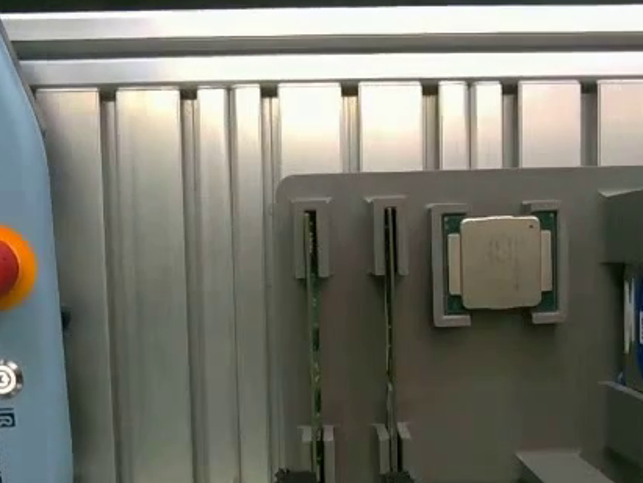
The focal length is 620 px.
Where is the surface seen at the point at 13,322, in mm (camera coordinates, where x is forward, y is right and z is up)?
(268, -136, -36)

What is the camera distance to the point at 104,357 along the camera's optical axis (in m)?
0.306

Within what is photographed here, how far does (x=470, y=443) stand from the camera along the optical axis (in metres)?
0.300

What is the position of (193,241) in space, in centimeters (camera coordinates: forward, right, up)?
(31.3, -6.5, 0.0)

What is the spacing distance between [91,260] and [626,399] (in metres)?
0.267

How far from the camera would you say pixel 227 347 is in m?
0.308

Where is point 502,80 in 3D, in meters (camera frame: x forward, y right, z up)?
(0.315, 0.091, 0.080)

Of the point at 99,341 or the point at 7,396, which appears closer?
the point at 7,396

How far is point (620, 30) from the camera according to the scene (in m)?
0.315

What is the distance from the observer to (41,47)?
311 millimetres

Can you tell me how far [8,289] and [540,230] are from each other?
241mm

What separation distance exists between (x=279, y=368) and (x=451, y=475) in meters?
0.102

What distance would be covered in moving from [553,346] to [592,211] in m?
0.069

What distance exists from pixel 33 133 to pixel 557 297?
0.823 ft

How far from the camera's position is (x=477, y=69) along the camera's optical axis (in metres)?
0.314

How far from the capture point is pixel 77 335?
12.02 inches

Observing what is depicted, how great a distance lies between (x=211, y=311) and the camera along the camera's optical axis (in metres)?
0.309

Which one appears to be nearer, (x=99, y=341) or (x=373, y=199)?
(x=373, y=199)

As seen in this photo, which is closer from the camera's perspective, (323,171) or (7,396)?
(7,396)

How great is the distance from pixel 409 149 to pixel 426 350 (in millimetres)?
100

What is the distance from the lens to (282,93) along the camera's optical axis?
0.312 meters
